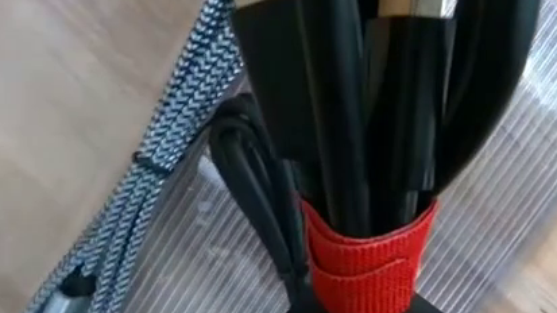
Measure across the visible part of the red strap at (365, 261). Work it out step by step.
Actual size ≈ 1.8 cm
Endpoints: (310, 260), (419, 262)
Size in the image = √((419 - 310)² + (262 - 260)²) = 109 px
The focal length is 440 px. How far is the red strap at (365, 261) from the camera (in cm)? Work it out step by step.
Distance = focal length × actual size / size in the image = 440 × 1.8 / 109 = 7.3 cm
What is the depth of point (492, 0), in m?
0.061
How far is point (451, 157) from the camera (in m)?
0.069
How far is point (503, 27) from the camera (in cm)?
6.1
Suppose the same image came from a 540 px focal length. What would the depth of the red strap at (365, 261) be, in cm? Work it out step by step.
Distance = focal length × actual size / size in the image = 540 × 1.8 / 109 = 8.9 cm
